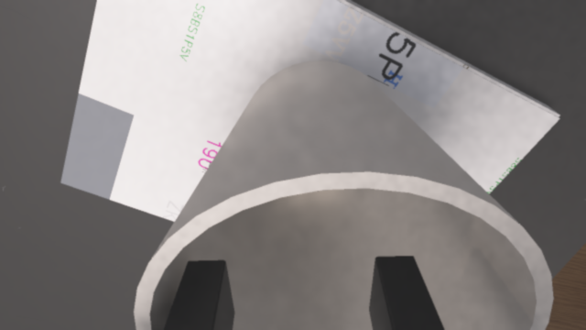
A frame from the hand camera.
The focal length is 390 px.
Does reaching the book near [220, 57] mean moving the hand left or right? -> left
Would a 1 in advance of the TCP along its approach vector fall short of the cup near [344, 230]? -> yes
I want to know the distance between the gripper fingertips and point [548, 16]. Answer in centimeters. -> approximately 13.2 cm
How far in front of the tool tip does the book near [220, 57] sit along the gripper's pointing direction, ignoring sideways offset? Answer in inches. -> approximately 3.0 in
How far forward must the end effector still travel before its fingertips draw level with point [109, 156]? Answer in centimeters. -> approximately 7.7 cm
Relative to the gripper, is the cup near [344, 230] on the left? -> no
